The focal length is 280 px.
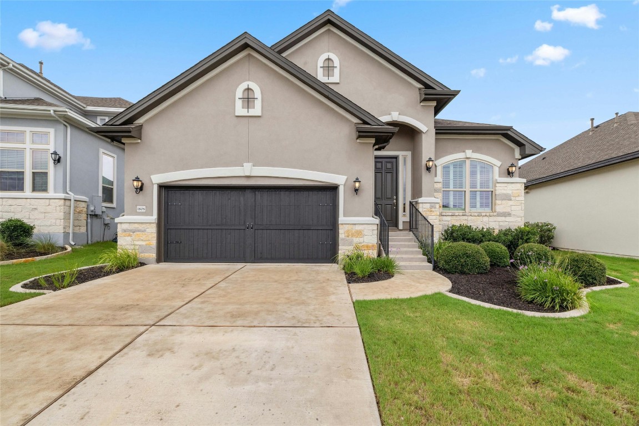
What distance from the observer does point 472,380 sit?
254cm

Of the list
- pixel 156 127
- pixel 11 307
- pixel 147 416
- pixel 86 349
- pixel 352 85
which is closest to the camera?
pixel 147 416

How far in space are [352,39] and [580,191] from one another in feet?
37.5

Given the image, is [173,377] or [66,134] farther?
[66,134]

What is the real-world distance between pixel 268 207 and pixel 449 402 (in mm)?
6578

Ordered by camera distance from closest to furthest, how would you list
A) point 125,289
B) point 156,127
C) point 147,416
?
1. point 147,416
2. point 125,289
3. point 156,127

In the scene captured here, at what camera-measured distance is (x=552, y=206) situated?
1340 cm

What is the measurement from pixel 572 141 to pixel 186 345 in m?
21.6

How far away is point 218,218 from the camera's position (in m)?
8.10

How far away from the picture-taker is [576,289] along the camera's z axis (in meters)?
4.57

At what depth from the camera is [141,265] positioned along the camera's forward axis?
776 cm

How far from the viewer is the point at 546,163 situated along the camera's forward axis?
15.7 metres

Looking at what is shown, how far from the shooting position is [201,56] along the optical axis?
25.2ft

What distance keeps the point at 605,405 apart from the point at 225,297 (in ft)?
15.9

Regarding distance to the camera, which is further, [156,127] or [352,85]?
[352,85]

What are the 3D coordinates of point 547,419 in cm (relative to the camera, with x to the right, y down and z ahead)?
(172, 156, 210)

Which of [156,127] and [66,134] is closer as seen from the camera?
[156,127]

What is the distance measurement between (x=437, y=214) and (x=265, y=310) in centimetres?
708

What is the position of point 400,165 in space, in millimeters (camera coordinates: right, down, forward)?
(2932, -1737, 10070)

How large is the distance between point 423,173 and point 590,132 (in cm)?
1379

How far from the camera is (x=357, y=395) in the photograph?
7.72 ft

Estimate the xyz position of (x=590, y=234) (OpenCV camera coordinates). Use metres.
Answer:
(11.02, 0.89, 11.30)

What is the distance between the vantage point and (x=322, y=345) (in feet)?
10.5
